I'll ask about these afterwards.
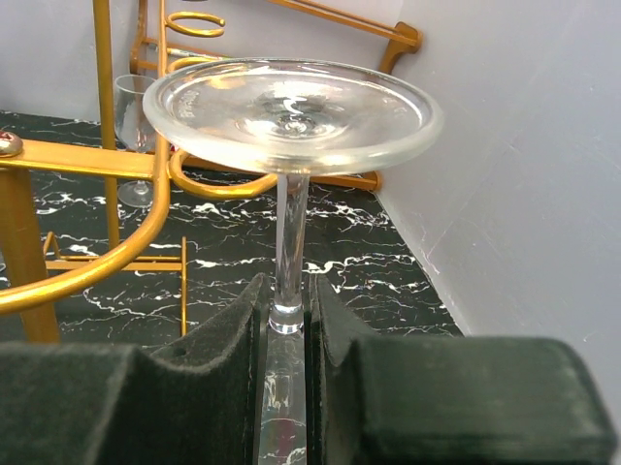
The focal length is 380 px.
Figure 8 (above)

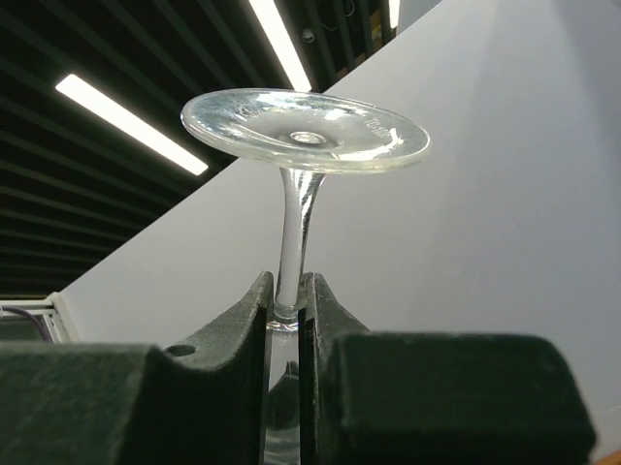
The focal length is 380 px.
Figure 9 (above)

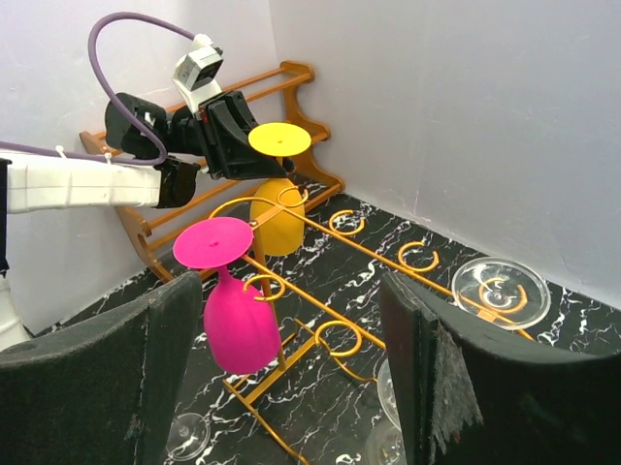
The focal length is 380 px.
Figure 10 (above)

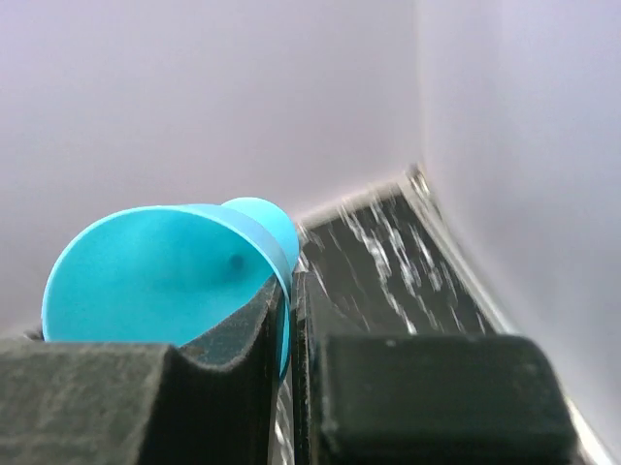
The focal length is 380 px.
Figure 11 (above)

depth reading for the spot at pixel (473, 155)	520 mm
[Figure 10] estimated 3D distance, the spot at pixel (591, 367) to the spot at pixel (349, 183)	949 mm
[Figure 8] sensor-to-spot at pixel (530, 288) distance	493 mm
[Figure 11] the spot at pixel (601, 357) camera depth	395 mm
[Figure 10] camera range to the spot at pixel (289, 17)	836 mm
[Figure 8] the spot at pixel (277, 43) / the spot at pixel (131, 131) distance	370 mm
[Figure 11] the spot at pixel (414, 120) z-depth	712 mm
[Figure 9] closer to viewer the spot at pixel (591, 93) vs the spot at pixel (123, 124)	the spot at pixel (591, 93)
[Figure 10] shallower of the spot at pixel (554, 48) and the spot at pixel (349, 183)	the spot at pixel (554, 48)
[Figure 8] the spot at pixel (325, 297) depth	111 mm
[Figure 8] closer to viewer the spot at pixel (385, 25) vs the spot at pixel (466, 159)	the spot at pixel (466, 159)
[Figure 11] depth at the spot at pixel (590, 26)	261 mm
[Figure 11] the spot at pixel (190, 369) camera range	40 mm
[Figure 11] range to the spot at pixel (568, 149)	328 mm
